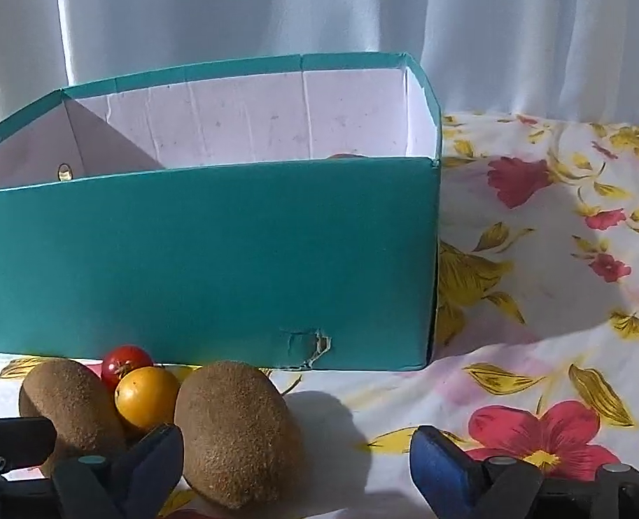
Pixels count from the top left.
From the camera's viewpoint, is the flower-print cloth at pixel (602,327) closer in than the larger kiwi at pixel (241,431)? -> Nope
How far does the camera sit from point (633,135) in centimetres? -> The depth of point (633,135) is 49.5 cm.
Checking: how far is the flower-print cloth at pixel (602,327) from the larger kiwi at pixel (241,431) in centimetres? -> Between the flower-print cloth at pixel (602,327) and the larger kiwi at pixel (241,431), the distance is 20.2 cm.
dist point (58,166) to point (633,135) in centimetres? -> The distance separating point (58,166) and point (633,135) is roughly 57.6 cm.
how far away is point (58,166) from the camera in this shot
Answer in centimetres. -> Point (58,166) appears at a camera distance of 39.4 cm.
